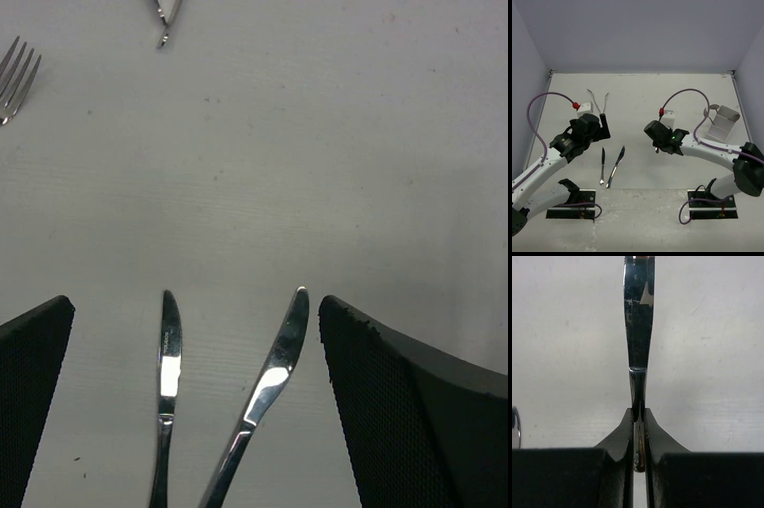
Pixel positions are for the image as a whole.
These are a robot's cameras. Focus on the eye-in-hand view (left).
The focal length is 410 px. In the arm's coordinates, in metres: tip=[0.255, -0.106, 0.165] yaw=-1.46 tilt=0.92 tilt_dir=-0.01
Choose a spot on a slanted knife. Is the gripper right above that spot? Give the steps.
Slanted knife: pixel (275, 355)
Going straight down, the gripper lands at: (166, 304)
Error right in the picture ≈ 0.083 m
Error up in the picture ≈ -0.039 m
Picture right, in the arm's axes = (cos(yaw), sin(yaw)) = (cos(-1.46), sin(-1.46)) = (0.111, -0.994)
Picture up, in the arm's axes = (-sin(yaw), cos(yaw)) = (0.994, 0.111)
Move = error right × picture right + error up × picture up = 0.083 × (0.111, -0.994) + (-0.039) × (0.994, 0.111) = (-0.030, -0.087) m
Target = tip + move = (0.255, -0.106) + (-0.030, -0.087) = (0.225, -0.193) m
Length of the move = √((-0.030)² + (-0.087)²) = 0.092 m
Lined up (within 0.02 m)? 0.092 ≥ 0.02, so no
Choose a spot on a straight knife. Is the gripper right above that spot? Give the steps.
Straight knife: pixel (169, 370)
Going straight down, the gripper lands at: (166, 304)
Error right in the picture ≈ 0.003 m
Error up in the picture ≈ -0.049 m
Picture right, in the arm's axes = (cos(yaw), sin(yaw)) = (cos(-1.46), sin(-1.46)) = (0.111, -0.994)
Picture up, in the arm's axes = (-sin(yaw), cos(yaw)) = (0.994, 0.111)
Move = error right × picture right + error up × picture up = 0.003 × (0.111, -0.994) + (-0.049) × (0.994, 0.111) = (-0.048, -0.008) m
Target = tip + move = (0.255, -0.106) + (-0.048, -0.008) = (0.207, -0.114) m
Length of the move = √((-0.048)² + (-0.008)²) = 0.049 m
Lined up (within 0.02 m)? 0.049 ≥ 0.02, so no
